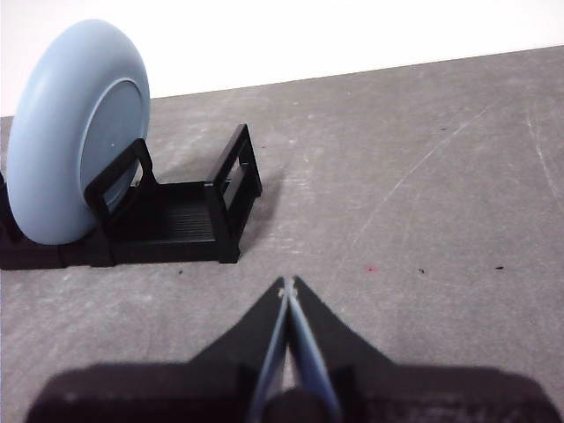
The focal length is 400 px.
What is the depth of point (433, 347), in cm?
23.8
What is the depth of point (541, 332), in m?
0.235
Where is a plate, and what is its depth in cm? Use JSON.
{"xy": [83, 107], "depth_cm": 28.5}
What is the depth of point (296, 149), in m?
0.499
